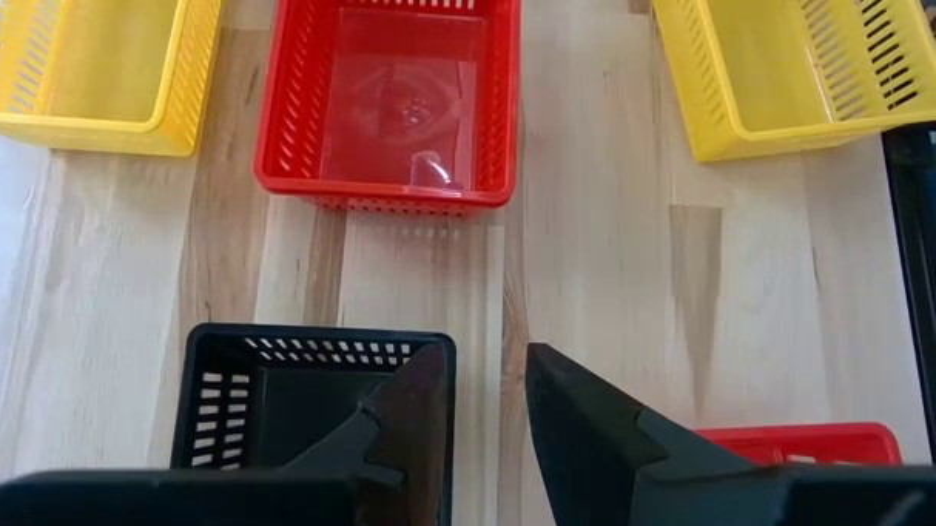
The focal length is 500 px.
If this photo were mirrored side-to-side, on which side of centre would the black basket at (279, 380) be: left or right?

right

Swinging the camera left or right would put the black basket at (279, 380) closer to the centre of view. Which is it?

left

